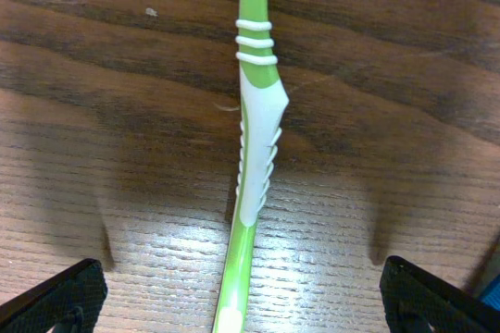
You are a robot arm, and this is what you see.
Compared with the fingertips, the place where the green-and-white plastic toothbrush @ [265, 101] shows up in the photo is higher.
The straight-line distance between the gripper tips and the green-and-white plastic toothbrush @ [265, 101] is 5.5 centimetres.
